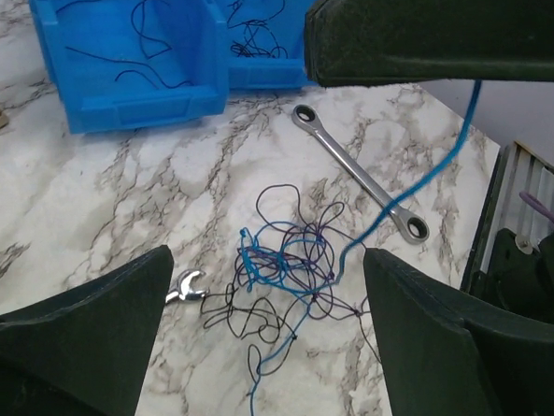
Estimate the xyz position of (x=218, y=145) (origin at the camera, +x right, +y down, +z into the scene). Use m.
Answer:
(-0.066, -0.071, 0.416)

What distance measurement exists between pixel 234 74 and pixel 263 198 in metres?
0.145

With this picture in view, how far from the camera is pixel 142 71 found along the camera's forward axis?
423 mm

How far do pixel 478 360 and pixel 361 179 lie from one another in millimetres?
399

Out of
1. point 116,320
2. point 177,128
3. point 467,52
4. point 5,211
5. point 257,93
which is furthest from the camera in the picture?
point 257,93

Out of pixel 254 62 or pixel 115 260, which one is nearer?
pixel 115 260

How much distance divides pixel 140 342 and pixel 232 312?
0.220 metres

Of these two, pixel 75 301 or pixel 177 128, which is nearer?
pixel 75 301

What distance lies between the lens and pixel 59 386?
0.247 feet

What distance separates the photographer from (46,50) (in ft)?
1.022

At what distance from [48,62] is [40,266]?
0.580ft

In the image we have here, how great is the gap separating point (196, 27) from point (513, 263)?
18.86 inches

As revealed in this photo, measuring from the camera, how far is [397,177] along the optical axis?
48.6cm

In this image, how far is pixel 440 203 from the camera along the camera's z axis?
490 mm

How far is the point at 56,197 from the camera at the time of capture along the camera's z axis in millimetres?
330

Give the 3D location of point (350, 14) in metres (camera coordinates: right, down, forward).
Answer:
(0.014, -0.037, 0.069)

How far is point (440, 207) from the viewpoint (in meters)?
0.487

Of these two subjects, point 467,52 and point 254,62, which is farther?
point 254,62

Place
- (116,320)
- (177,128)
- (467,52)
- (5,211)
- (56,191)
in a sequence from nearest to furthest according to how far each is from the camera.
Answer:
(467,52) < (116,320) < (5,211) < (56,191) < (177,128)

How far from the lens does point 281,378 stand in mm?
318

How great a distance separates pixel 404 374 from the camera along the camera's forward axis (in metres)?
0.105

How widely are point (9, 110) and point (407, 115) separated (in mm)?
504

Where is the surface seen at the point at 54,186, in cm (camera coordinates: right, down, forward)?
(-20.2, -2.0, 33.4)
